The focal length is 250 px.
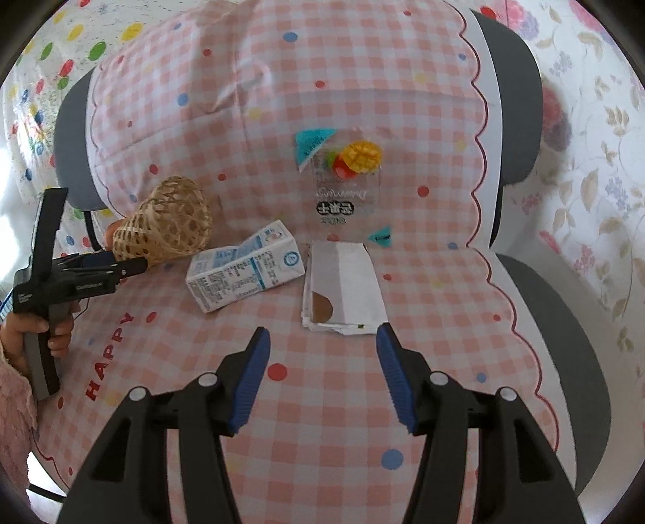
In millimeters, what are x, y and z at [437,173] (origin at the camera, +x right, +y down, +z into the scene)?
(136, -116, 254)

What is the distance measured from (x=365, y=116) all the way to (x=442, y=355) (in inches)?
9.45

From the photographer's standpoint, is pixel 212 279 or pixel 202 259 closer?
pixel 212 279

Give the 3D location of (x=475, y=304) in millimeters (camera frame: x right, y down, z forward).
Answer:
(157, 33, 218)

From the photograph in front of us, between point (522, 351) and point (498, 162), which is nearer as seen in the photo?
point (522, 351)

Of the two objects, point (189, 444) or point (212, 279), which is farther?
point (212, 279)

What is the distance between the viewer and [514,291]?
22.0cm

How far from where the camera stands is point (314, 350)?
0.19 meters

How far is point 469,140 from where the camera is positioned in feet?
0.73

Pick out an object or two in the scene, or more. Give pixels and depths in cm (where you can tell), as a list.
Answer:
- basket (169, 220): 20.6 cm
- clear fruit-print bag (347, 181)
- flat paper wrapper (343, 282): 22.8 cm
- grey chair (520, 101)
- carton (246, 274): 21.1 cm

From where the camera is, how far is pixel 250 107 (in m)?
0.21

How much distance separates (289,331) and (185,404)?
0.14m

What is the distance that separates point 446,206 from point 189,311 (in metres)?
0.32

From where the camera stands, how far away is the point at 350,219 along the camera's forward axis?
0.28 meters

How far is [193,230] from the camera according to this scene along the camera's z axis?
238 mm

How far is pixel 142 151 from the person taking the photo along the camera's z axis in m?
0.23

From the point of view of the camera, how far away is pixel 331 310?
0.669ft

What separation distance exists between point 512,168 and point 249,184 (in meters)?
0.34
